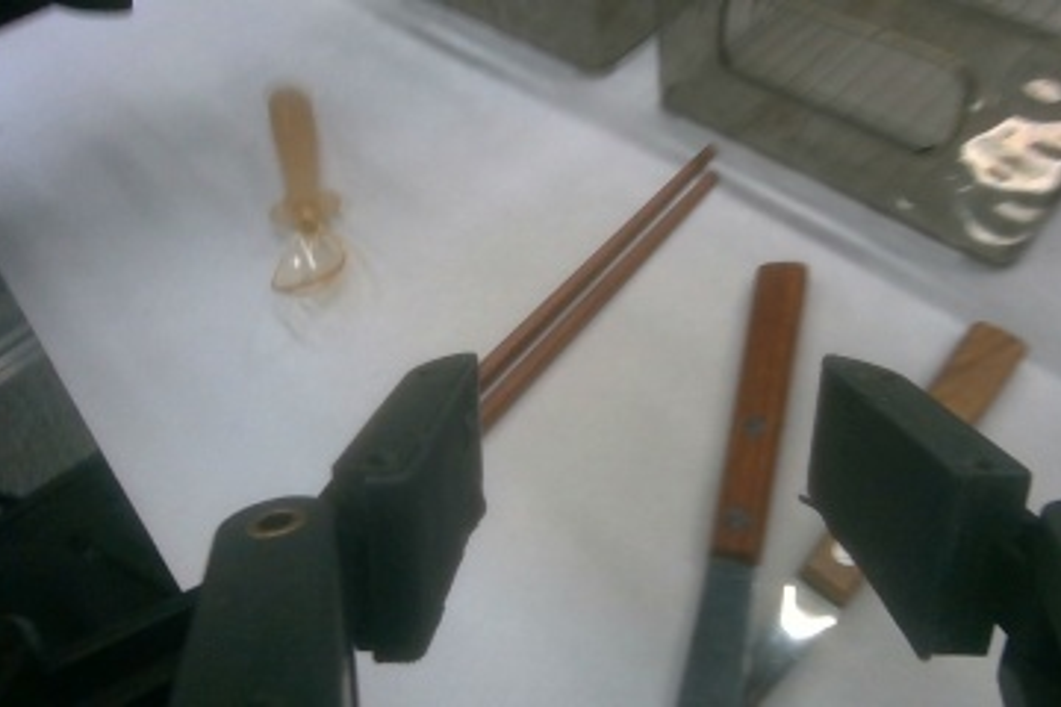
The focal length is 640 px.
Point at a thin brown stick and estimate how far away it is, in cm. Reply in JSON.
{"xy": [499, 396], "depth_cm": 20.4}
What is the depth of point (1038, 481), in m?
0.17
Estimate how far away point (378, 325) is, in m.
0.22
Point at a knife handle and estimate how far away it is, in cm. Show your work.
Position in the image: (764, 375)
Edges: (733, 407), (783, 415)
Span in the image = √((783 - 733)² + (415 - 407)²) = 51 px
Actual span ≈ 1.4 cm
Distance from the camera = focal length · actual span / span in the image = 640 · 1.4 / 51 = 17.6 cm
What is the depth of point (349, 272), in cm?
23.9
